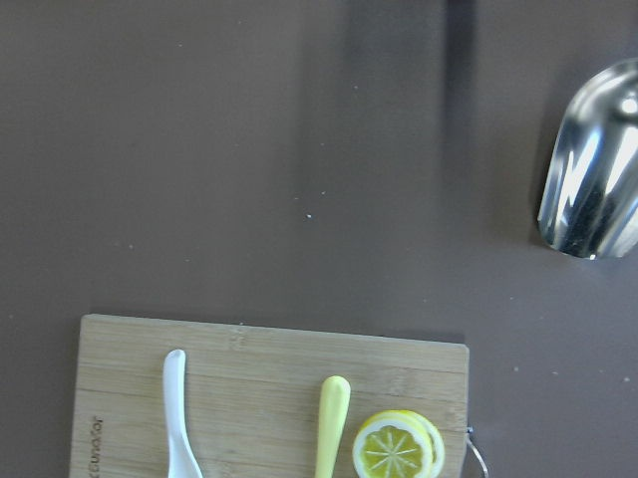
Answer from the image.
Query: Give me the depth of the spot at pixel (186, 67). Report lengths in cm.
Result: Around 42.4 cm.
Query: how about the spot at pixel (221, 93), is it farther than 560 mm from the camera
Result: No.
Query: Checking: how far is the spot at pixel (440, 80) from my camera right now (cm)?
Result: Looks like 38.9 cm.
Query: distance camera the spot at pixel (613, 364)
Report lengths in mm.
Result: Approximately 354 mm.
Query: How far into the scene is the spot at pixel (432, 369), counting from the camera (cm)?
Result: Roughly 35.9 cm from the viewpoint.
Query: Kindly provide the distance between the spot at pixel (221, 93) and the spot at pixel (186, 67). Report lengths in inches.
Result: About 1.7 in apart.
